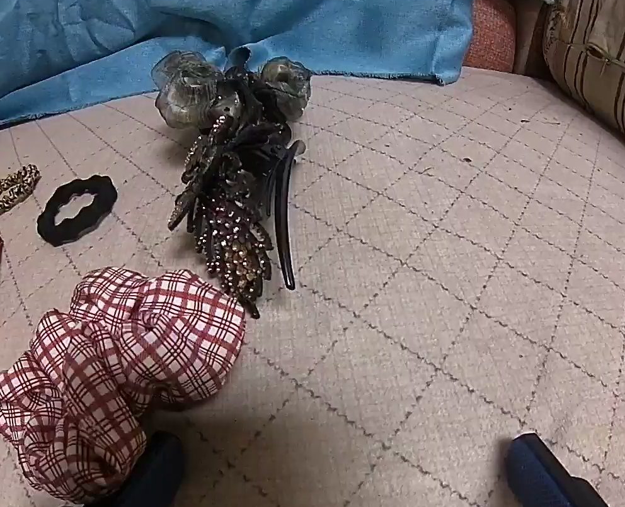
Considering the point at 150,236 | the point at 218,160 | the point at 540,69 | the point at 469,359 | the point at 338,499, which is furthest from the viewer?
the point at 540,69

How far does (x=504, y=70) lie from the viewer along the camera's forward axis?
0.460m

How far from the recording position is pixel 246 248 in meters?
0.139

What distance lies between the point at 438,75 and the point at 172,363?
13.90 inches

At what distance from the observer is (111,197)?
0.200 metres

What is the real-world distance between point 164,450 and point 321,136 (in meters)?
0.206

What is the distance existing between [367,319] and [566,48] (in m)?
0.471

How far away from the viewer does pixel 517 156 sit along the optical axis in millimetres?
235

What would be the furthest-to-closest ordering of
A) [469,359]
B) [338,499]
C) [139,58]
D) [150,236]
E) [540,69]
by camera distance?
[540,69]
[139,58]
[150,236]
[469,359]
[338,499]

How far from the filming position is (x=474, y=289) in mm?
145

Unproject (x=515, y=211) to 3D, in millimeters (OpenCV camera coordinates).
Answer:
(107, -27, 187)

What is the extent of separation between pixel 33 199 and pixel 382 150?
237 millimetres

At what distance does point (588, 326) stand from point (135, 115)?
1.172ft

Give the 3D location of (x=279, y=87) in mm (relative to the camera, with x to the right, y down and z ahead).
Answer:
(-19, -93, 201)

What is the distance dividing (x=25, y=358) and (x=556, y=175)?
291 millimetres

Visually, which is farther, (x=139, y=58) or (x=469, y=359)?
(x=139, y=58)

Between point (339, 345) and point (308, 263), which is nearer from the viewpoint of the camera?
point (339, 345)

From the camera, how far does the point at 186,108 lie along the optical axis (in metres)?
0.198

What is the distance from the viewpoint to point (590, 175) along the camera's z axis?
8.97 inches

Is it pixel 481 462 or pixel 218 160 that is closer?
pixel 481 462

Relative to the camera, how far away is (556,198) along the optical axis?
0.655 feet

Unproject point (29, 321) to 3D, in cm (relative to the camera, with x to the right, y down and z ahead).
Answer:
(-13.1, 2.4, 14.1)

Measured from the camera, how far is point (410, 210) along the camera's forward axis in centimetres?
18.4
